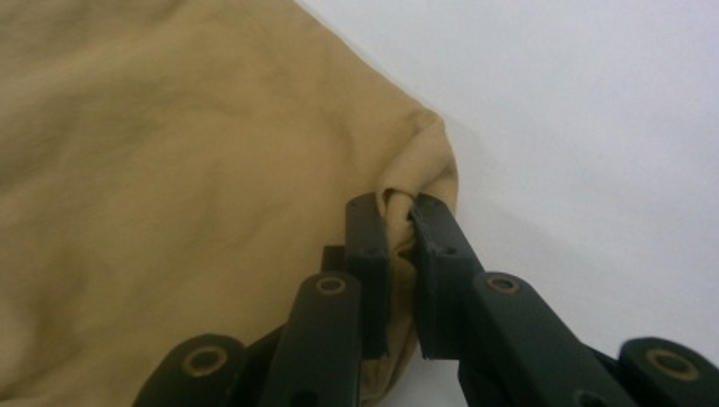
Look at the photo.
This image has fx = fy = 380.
**Question:** hey which is further back, the spot at column 674, row 371 or the spot at column 150, row 350
(A) the spot at column 150, row 350
(B) the spot at column 674, row 371
**Answer:** A

**Question:** If you measured from the camera, would the spot at column 566, row 255 or the spot at column 431, row 264 be closer?
(A) the spot at column 431, row 264
(B) the spot at column 566, row 255
**Answer:** A

**Question:** Kindly provide the distance between the spot at column 96, row 30 and the spot at column 431, row 264.
(A) 0.109 m
(B) 0.218 m
(C) 0.055 m
(D) 0.027 m
**Answer:** A

